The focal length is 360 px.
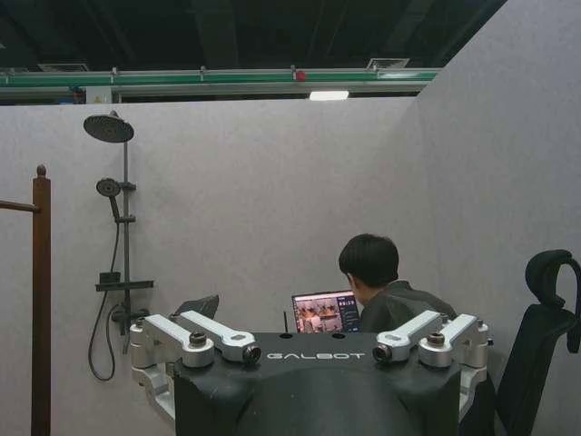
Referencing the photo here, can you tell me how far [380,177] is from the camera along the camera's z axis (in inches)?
87.80

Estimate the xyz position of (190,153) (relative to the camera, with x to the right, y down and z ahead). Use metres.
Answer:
(-0.579, -0.398, 2.128)

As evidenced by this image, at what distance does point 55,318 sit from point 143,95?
284.7 cm

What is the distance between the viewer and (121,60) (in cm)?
459.3

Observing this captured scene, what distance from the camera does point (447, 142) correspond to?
6.585 ft

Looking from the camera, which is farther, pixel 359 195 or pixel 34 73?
pixel 34 73

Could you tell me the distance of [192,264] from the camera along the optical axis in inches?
80.32

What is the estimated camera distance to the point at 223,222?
2092mm

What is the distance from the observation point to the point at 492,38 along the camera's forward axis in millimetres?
1606

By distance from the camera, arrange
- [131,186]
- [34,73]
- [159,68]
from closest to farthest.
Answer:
[131,186] < [34,73] < [159,68]

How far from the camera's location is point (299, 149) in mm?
2201

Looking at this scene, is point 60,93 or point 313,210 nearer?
point 313,210

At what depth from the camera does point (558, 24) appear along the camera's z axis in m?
1.281

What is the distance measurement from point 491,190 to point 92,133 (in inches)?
76.55

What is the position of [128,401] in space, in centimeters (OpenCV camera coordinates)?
(-85.6, 97.5, 190.4)

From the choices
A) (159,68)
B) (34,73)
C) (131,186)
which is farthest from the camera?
(159,68)

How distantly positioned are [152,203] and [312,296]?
1.066 meters

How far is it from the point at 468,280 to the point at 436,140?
83.6 centimetres

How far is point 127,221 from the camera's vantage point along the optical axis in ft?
6.461

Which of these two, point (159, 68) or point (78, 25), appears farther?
point (159, 68)

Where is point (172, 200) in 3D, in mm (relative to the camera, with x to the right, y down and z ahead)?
(-667, -118, 2080)

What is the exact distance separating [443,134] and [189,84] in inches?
113.87

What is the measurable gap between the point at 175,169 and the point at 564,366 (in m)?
2.061
